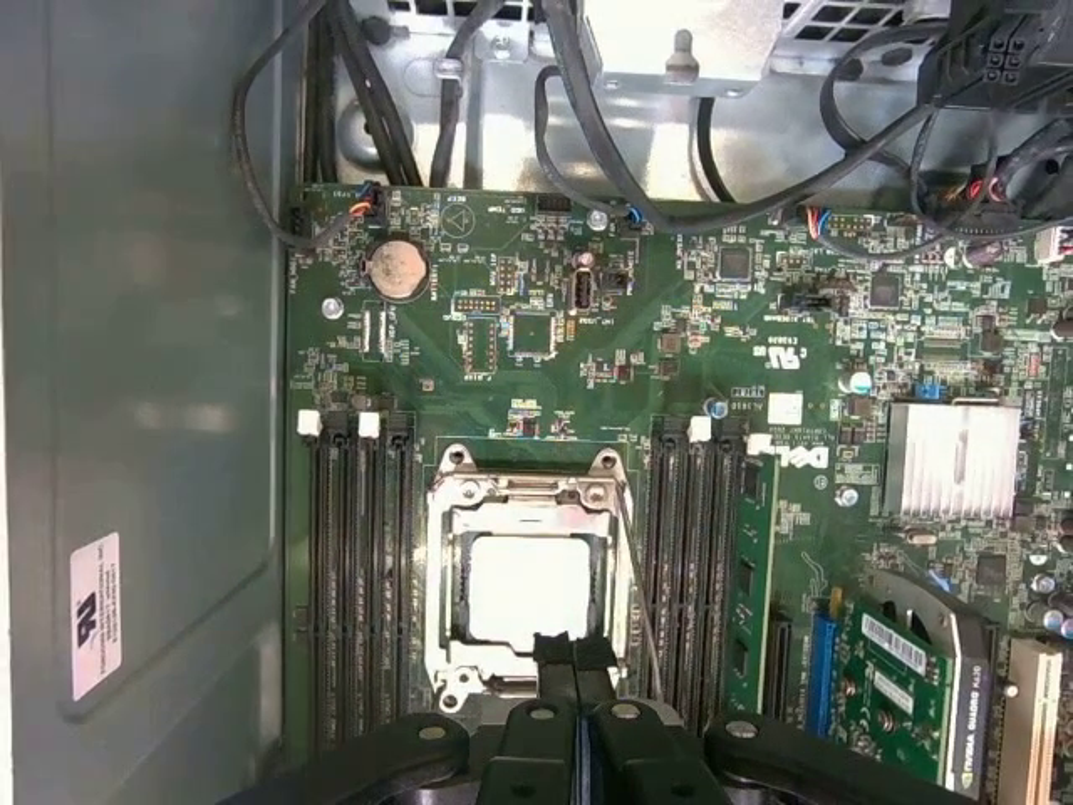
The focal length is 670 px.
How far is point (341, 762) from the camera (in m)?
0.096
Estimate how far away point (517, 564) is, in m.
0.244
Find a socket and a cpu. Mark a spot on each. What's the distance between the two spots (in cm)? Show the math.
Socket: pixel (522, 492), depth ~ 24.5 cm
Cpu: pixel (528, 589), depth ~ 24.5 cm
Offset in the image plane ~ 3.6 cm
Depth offset = 24.5 - 24.5 = 0.0 cm
Distance = sqrt(offset in the image plane**2 + depth offset**2) = sqrt(3.6**2 + 0.0**2) = 3.6 cm
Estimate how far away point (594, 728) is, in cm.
10.9
